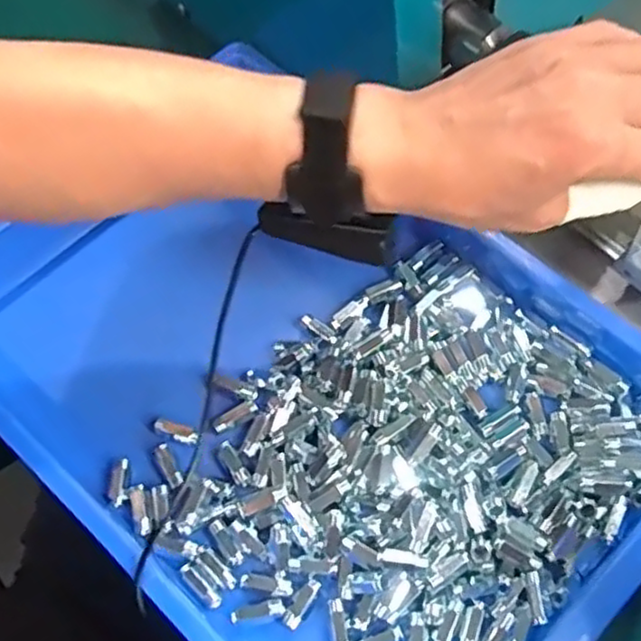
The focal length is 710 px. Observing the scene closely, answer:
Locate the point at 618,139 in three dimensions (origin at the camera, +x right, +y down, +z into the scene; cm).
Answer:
(13.1, -7.8, 31.0)

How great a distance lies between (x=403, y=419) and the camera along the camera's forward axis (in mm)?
406

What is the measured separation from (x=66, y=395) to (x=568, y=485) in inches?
12.34

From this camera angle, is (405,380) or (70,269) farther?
(70,269)

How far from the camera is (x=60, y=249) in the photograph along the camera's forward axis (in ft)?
1.69

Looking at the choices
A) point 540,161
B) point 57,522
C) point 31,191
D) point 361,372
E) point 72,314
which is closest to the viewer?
point 540,161

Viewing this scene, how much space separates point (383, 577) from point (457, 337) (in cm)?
15.5

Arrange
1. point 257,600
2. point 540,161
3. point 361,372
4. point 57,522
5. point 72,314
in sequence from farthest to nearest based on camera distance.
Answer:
point 57,522 > point 72,314 > point 361,372 > point 257,600 > point 540,161

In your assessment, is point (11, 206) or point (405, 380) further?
point (405, 380)

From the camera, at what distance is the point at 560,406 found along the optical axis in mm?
409

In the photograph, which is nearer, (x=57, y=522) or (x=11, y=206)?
(x=11, y=206)

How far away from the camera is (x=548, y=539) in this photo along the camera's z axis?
0.36 meters

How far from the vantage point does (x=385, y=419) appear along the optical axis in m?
0.41

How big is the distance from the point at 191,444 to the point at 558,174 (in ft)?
0.84

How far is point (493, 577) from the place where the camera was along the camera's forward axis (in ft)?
1.20

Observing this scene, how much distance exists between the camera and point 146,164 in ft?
1.10

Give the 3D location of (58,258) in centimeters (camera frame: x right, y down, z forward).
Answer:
(-17.3, -3.8, 51.7)

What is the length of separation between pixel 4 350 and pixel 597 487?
0.39m

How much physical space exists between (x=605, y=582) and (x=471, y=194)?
0.20m

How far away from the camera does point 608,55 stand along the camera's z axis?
325 millimetres

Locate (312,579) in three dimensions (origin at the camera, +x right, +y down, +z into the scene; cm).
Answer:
(-0.4, 14.3, 38.1)

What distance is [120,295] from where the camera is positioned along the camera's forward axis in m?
0.50

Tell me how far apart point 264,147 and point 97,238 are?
8.93 inches
